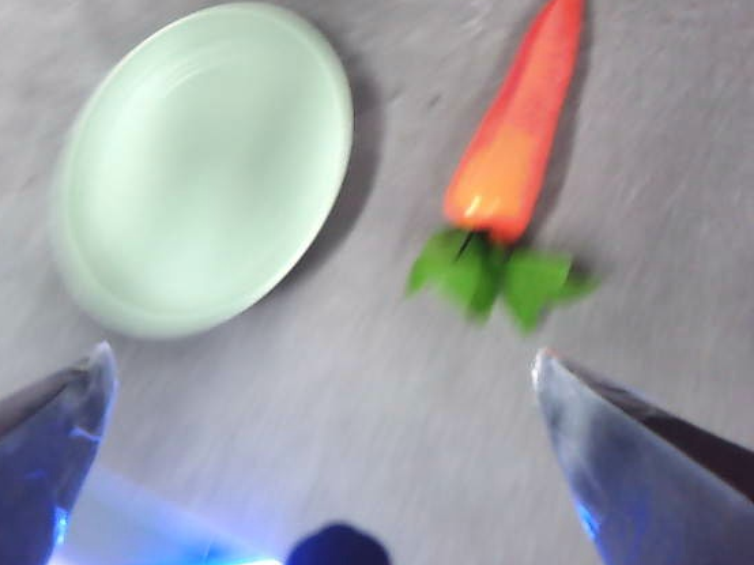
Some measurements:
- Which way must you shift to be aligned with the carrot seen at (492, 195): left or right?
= right
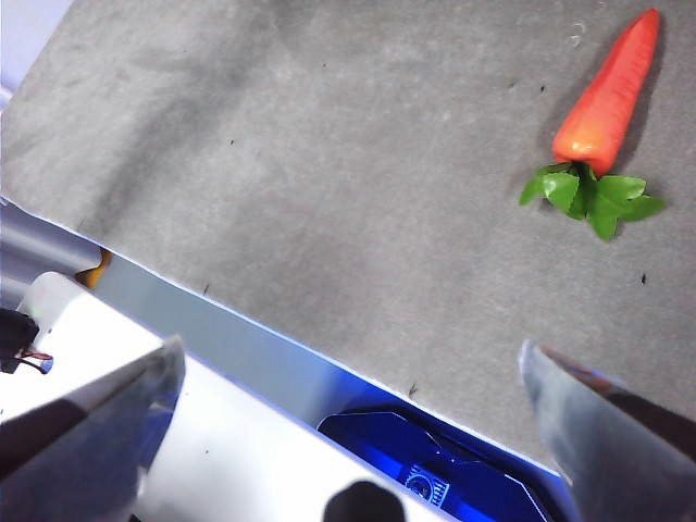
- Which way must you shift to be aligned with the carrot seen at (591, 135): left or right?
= right
